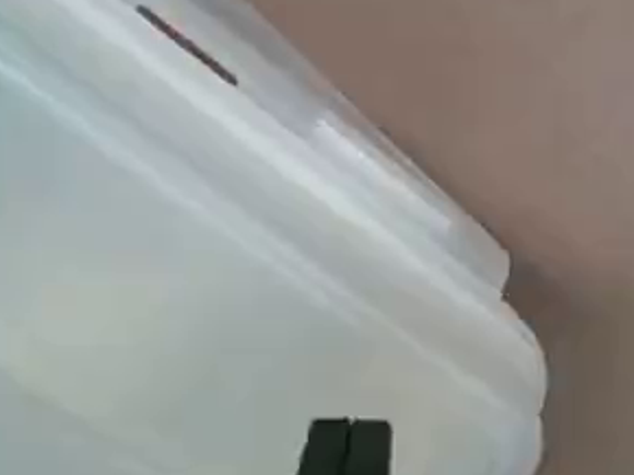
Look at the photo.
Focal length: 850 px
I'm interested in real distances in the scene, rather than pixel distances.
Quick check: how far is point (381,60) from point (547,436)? The distance is about 156 millimeters.
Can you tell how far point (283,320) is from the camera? I'd say 156 millimeters.
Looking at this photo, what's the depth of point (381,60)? 274 millimeters or so.
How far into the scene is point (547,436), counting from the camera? Roughly 320 millimeters.
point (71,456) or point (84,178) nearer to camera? point (84,178)
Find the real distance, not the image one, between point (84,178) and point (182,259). Somewhere around 22 millimeters.
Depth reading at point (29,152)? Maybe 145 millimeters.
